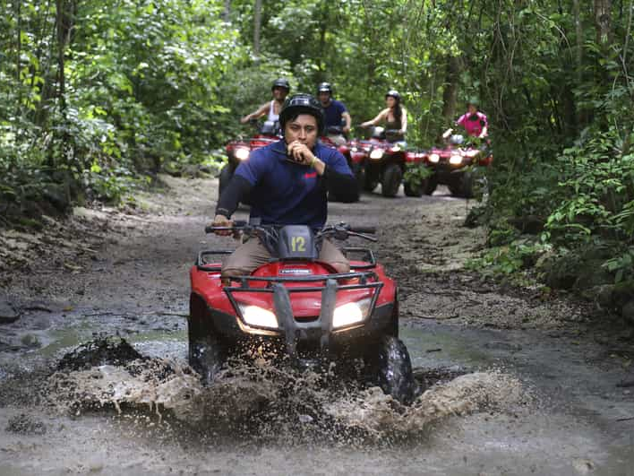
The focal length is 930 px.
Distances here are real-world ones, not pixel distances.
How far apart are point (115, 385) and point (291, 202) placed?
1382 millimetres

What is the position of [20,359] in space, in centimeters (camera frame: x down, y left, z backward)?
(75, 185, -578)

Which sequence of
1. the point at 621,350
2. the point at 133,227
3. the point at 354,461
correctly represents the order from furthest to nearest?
the point at 133,227, the point at 621,350, the point at 354,461

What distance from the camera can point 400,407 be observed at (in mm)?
4435

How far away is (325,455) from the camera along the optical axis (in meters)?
4.04

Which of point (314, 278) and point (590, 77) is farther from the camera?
point (590, 77)

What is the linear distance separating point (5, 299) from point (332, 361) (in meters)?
3.62

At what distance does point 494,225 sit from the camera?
10.2 metres

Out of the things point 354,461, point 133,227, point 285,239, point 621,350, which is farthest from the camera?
point 133,227

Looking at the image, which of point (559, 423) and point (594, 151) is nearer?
point (559, 423)

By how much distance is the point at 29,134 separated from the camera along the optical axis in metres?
12.0

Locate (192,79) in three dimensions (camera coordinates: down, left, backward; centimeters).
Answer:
(-312, 246, -1830)

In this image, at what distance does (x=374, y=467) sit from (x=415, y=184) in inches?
276

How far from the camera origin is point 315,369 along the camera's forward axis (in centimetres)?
458

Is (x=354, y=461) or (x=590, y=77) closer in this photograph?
(x=354, y=461)

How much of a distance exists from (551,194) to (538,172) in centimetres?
72

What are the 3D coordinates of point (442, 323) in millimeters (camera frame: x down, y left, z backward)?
(649, -959, -7113)

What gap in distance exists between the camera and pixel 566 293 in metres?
7.79

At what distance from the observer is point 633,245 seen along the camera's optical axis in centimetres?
708

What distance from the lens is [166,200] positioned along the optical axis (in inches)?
656

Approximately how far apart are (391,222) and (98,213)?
14.3 ft

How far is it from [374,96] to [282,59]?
337 centimetres

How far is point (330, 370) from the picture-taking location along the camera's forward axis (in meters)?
4.57
